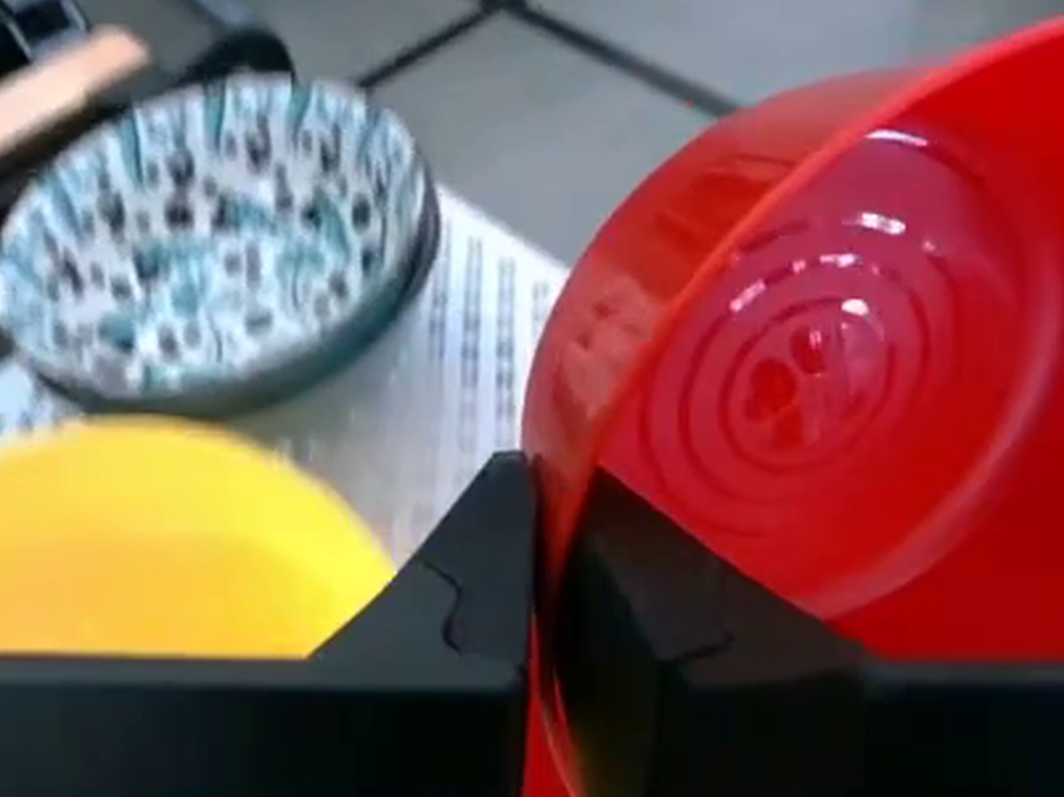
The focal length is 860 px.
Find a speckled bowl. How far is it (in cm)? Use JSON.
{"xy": [207, 255], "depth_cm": 27.9}
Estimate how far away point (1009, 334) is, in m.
0.138
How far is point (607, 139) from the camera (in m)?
1.806
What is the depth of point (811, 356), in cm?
13.6
